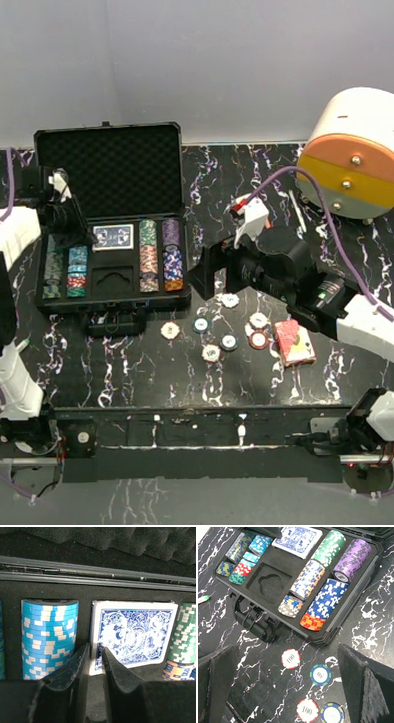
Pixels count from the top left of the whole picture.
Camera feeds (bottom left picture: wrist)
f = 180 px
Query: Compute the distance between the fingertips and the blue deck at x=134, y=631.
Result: Roughly 1.5 inches.
